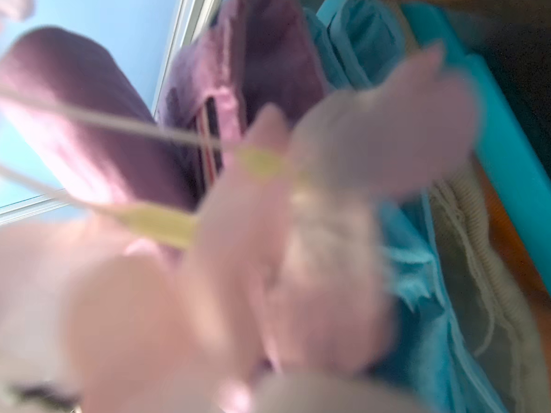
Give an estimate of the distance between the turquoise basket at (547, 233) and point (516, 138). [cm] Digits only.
3.3
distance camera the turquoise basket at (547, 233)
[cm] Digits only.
10.4
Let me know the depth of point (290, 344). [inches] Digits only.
3.6
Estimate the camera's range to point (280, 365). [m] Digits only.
0.089
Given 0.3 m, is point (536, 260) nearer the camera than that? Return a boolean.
true
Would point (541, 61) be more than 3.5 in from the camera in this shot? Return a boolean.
true
